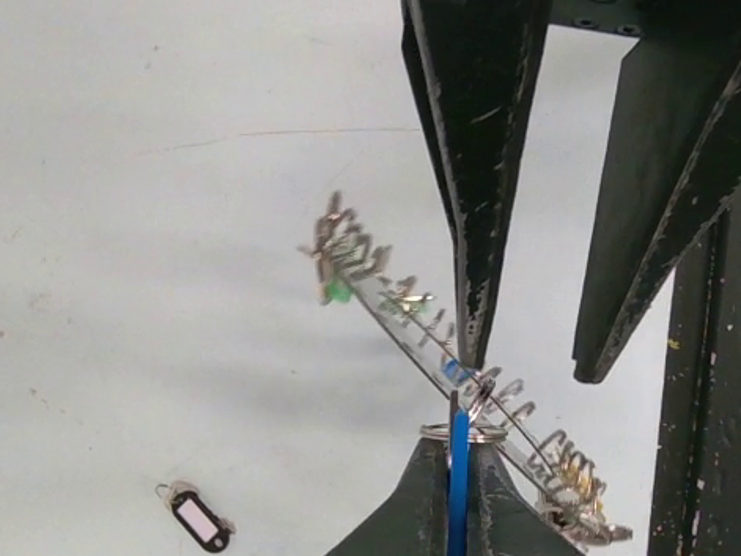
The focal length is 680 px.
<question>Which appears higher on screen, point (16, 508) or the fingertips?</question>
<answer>the fingertips</answer>
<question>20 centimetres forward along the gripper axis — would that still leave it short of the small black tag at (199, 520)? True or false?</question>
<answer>false</answer>
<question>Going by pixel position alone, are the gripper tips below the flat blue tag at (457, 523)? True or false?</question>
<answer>false</answer>
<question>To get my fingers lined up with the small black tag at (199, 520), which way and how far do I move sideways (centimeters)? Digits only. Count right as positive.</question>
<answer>-18.0</answer>
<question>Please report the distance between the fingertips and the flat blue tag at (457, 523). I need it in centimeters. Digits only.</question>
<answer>5.3</answer>
